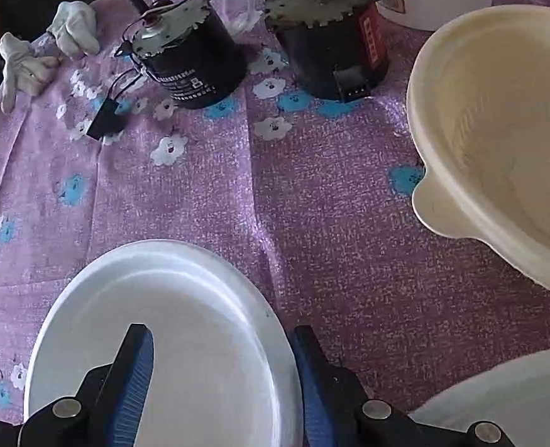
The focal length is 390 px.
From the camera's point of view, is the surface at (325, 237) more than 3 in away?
Yes.
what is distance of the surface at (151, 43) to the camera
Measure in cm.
20.6
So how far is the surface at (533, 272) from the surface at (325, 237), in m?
0.098
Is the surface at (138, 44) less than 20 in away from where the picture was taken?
Yes.
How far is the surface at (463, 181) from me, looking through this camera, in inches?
3.9
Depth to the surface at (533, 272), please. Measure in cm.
8.2
